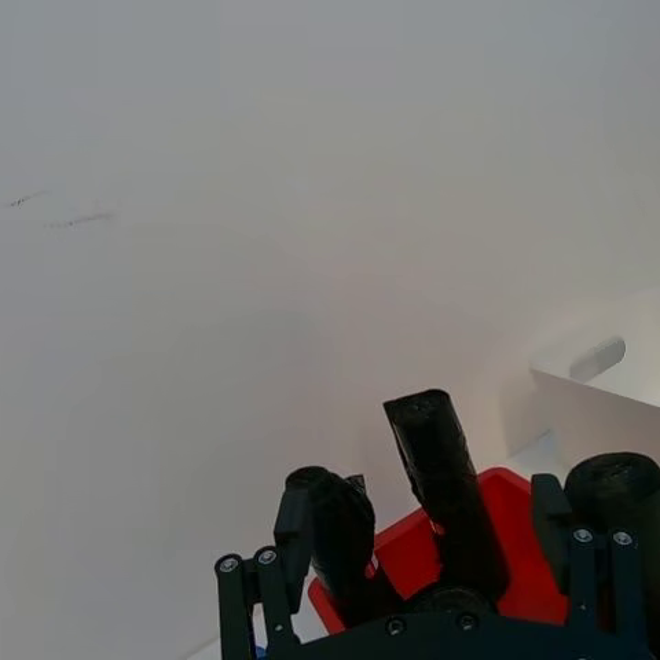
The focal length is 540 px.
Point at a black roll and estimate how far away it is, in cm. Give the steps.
Location: (425, 422)
Edge pixels: (424, 507), (479, 490)
Size in the image = √((479 − 424)² + (507 − 490)²) = 58 px
True size ≈ 4.1 cm
Depth = focal length × true size ÷ size in the image = 540 × 4.1 ÷ 58 = 38.2 cm
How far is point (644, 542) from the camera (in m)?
0.236
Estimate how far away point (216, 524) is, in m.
0.438
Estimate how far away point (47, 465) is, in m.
0.380
